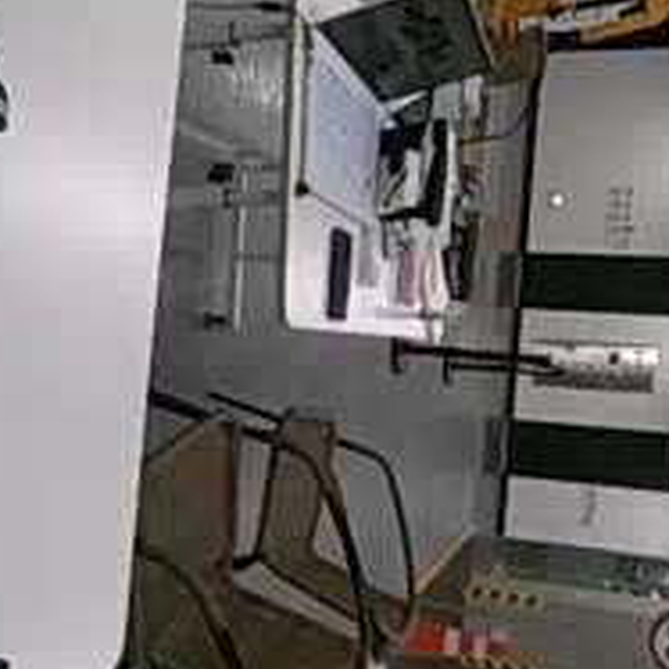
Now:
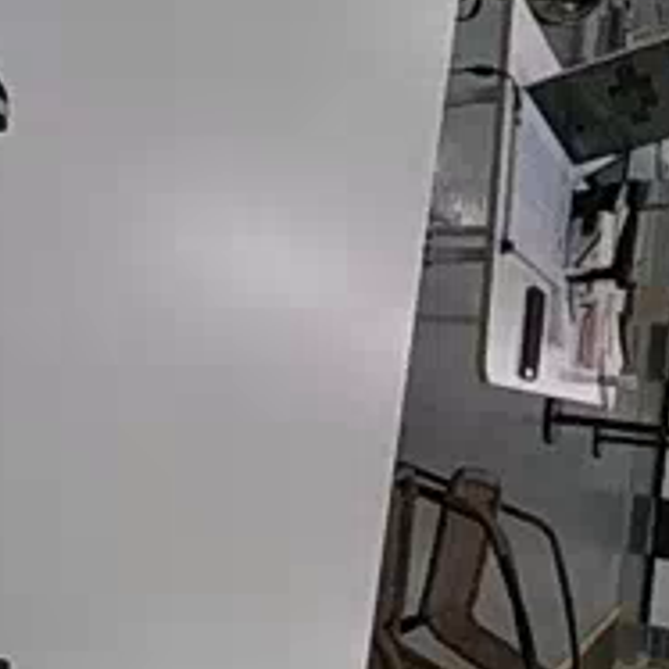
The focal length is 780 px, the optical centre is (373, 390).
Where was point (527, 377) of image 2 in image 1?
[337, 317]
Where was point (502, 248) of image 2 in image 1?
[298, 192]
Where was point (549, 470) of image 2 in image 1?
[401, 400]
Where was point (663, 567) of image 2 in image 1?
[516, 483]
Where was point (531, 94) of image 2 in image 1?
[324, 32]
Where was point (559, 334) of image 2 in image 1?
[371, 273]
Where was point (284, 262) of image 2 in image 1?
out of view
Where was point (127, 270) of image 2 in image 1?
out of view
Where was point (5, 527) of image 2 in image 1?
out of view
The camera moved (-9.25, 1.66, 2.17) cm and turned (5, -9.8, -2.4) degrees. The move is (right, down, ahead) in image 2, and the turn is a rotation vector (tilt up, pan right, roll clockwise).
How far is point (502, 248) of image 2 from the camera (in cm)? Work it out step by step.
Match in image 1: (298, 192)
Lens distortion: small
Corrected for the turn = (298, 192) rotated by (-5, 9.8, 2.4) degrees = (439, 263)
Disparity in x = 439 - 502 = -63 px
Pixels from centre = 439 - 373 = 66 px
Depth = (focal length · move right - pixels from centre · move ahead) / disparity = (780 · (-9.25) - 66 · 2.17) / (-63) = (-7215 - 143.22) / (-63) = -7358.22 / (-63) = 116.8 cm
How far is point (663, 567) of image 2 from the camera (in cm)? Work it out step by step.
Match in image 1: (516, 483)
Lens distortion: small
Corrected for the turn = (516, 483) rotated by (-5, 9.8, 2.4) degrees = (657, 569)
Disparity in x = 657 - 663 = -6 px, too small to triangulate
Depth by eye ≈ 954.0 cm
